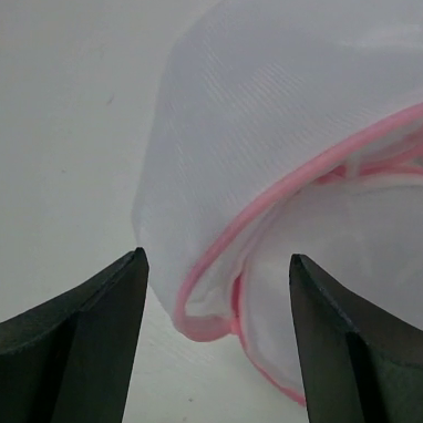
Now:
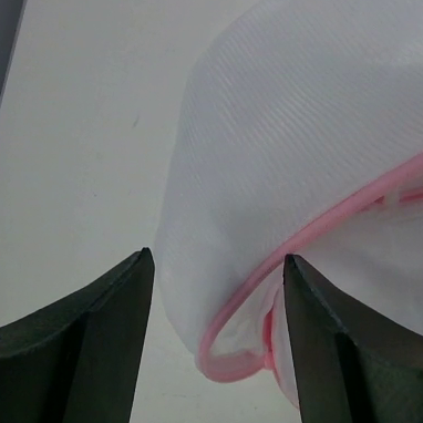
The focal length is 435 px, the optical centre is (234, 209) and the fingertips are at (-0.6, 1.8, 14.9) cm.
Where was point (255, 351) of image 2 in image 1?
[223, 316]
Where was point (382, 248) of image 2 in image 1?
[342, 215]
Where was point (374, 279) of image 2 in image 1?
[334, 243]
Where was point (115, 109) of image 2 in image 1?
[87, 89]
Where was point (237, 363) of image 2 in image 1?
[206, 326]
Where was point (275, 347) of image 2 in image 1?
[241, 313]
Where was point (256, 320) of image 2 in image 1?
[225, 287]
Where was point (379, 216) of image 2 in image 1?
[340, 187]
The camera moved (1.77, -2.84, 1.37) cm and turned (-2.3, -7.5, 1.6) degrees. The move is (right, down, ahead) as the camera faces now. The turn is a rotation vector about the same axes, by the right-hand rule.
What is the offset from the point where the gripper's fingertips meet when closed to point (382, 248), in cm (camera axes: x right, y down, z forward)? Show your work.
Match in image 1: (342, 215)
Lens distortion: small
Corrected for the turn = (342, 215) rotated by (2.3, 7.5, -1.6) degrees = (405, 193)
Disparity in y = 193 - 248 = -55 px
Pixels from centre = 193 - 209 = -16 px
Depth = (focal length * move down - pixels from centre * move ahead) / disparity = (435 * (-2.84) - (-16) * 1.37) / (-55) = (-1235.4 - (-21.92)) / (-55) = -1213.48 / (-55) = 22.1 cm
Right of the camera = (x - centre x) * depth / focal length = (382 - 234) * 22.1 / 435 = 7.5 cm
Down from the camera = (y - centre y) * depth / focal length = (248 - 209) * 22.1 / 435 = 2.0 cm
From the fingertips = (right, down, depth) - fingertips = (7.5, 2.0, 22.1) - (-0.6, 1.8, 14.9) = (8.1, 0.2, 7.2) cm
If I closed now, would that point be between the fingertips? no
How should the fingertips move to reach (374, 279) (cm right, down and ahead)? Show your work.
Match in image 1: (334, 243)
Lens distortion: small
Corrected for the turn = (334, 243) rotated by (2.3, 7.5, -1.6) degrees = (397, 223)
Disparity in y = 223 - 279 = -56 px
Pixels from centre = 223 - 209 = 14 px
Depth = (focal length * move down - pixels from centre * move ahead) / disparity = (435 * (-2.84) - 14 * 1.37) / (-56) = (-1235.4 - 19.18) / (-56) = -1254.58 / (-56) = 22.4 cm
Right of the camera = (x - centre x) * depth / focal length = (374 - 234) * 22.4 / 435 = 7.2 cm
Down from the camera = (y - centre y) * depth / focal length = (279 - 209) * 22.4 / 435 = 3.6 cm
From the fingertips = (right, down, depth) - fingertips = (7.2, 3.6, 22.4) - (-0.6, 1.8, 14.9) = (7.8, 1.8, 7.5) cm
If I closed now, would that point be between the fingertips? no
